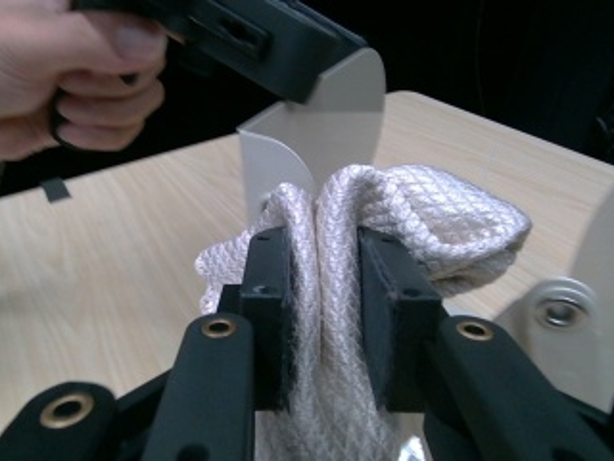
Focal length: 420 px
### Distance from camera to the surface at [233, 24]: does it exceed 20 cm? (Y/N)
N

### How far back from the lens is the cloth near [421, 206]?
~8.6 cm

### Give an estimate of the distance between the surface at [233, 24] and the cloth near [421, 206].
~8.7 cm

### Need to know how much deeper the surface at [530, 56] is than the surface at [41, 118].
~124.4 cm

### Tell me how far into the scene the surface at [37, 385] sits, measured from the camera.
~23.7 cm

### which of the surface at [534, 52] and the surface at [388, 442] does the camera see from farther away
the surface at [534, 52]

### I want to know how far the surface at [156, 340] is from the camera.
~26.6 cm

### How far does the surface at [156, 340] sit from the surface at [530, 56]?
~157.1 cm

